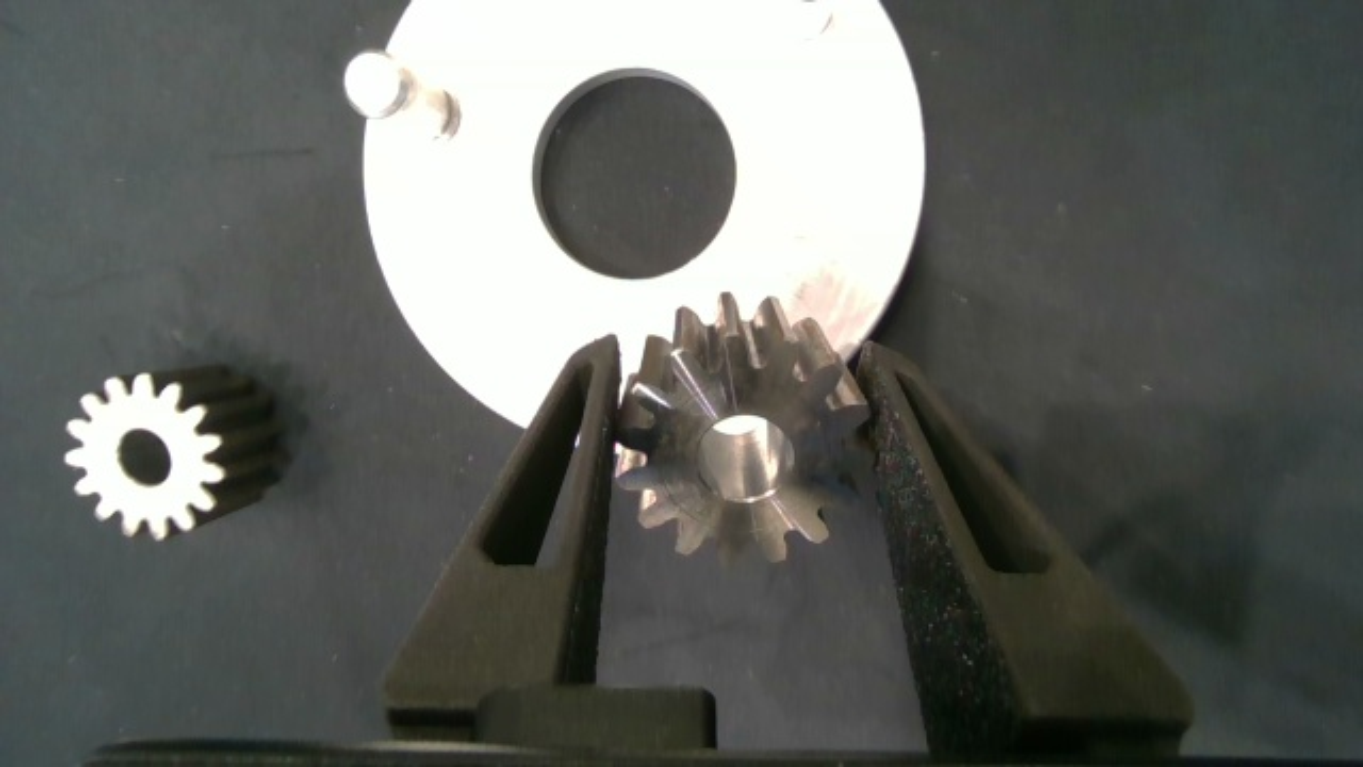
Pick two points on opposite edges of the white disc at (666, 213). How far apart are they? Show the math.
True size ~ 13.5 cm
Edges: (369, 213), (916, 213)
Size in pixels = 916 - 369 = 547 px
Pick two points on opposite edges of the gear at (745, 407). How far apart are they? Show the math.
True size ~ 4.2 cm
Edges: (699, 545), (780, 307)
Size in pixels = sqrt((780 - 699)**2 + (545 - 307)**2) = 251 px
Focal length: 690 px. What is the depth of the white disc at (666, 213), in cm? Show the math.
Depth = focal length * true size / size in pixels = 690 * 13.5 / 547 = 17.0 cm
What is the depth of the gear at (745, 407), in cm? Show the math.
Depth = focal length * true size / size in pixels = 690 * 4.2 / 251 = 11.5 cm
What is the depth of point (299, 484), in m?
0.193
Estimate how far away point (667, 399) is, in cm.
10.7
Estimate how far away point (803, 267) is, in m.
0.165
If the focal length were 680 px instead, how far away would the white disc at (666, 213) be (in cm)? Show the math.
Depth = focal length * true size / size in pixels = 680 * 13.5 / 547 = 16.8 cm
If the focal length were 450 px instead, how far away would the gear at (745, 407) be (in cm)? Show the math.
Depth = focal length * true size / size in pixels = 450 * 4.2 / 251 = 7.5 cm
